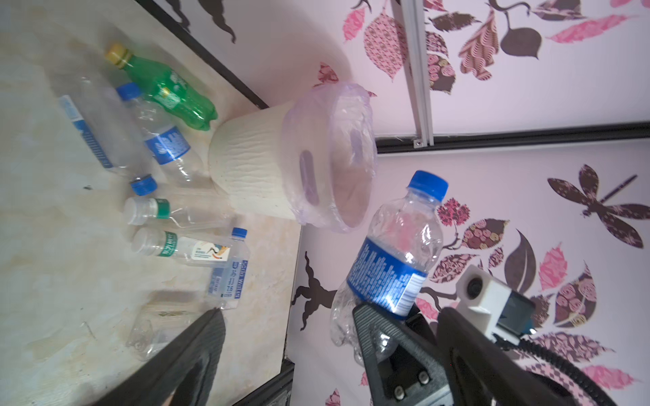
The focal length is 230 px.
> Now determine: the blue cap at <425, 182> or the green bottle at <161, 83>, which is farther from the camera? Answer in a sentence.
Of the blue cap at <425, 182> and the green bottle at <161, 83>, the more remote from the camera is the green bottle.
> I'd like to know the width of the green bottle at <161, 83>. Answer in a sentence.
The green bottle at <161, 83> is roughly 5.7 cm across.
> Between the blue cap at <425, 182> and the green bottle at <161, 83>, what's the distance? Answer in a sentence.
The vector from the blue cap at <425, 182> to the green bottle at <161, 83> has a length of 41.4 cm.
